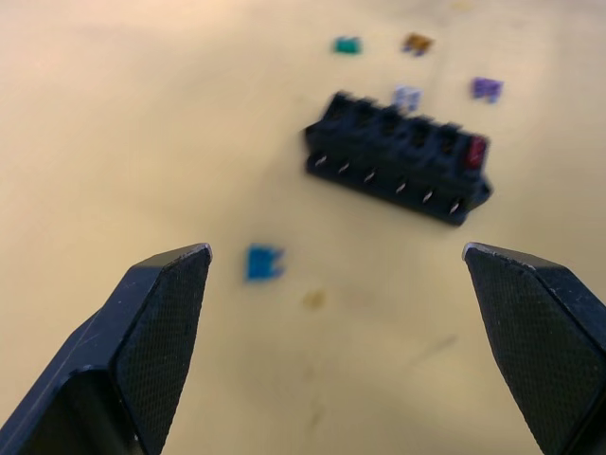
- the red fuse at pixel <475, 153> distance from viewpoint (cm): 18.4
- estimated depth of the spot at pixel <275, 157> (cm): 22.7
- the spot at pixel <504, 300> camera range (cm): 8.3
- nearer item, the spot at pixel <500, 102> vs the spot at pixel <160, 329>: spot at pixel <160, 329>
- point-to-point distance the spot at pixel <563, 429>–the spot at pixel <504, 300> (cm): 2.7
